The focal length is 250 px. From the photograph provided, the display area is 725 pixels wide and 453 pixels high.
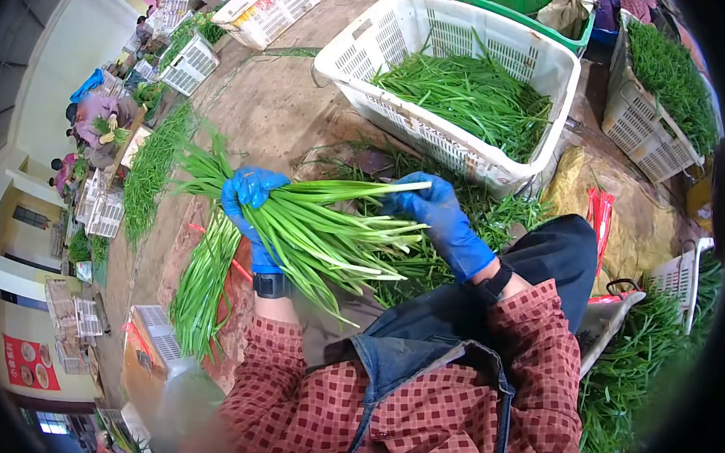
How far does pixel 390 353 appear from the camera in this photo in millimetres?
276

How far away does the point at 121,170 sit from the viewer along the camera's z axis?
61.73 inches

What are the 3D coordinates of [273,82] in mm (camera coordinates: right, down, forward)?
(-467, -761, 1128)

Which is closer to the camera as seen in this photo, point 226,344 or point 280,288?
point 280,288

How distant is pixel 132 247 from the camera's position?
1.299 metres

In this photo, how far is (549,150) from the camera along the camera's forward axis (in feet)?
1.284

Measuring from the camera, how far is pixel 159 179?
50.35 inches

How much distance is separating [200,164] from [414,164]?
0.643 meters

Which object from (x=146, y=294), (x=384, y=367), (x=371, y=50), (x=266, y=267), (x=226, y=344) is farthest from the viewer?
(x=146, y=294)

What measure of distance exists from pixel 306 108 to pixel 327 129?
207mm

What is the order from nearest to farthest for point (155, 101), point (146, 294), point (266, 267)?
point (266, 267) → point (146, 294) → point (155, 101)

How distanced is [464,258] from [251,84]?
57.42 inches

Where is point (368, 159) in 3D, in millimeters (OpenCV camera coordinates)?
(21, -232, 861)

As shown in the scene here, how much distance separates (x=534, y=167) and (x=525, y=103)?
1.255 ft

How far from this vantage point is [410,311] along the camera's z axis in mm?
397

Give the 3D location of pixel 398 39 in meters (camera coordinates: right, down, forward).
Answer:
(0.152, -0.710, 0.771)

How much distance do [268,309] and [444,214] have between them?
26.0 cm

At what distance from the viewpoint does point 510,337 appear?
26.5cm

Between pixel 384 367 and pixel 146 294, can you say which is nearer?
pixel 384 367

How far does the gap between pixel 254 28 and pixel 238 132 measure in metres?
0.711

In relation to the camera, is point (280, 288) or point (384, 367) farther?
point (280, 288)

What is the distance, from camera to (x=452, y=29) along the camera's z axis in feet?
2.107

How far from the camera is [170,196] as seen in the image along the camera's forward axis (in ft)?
4.135
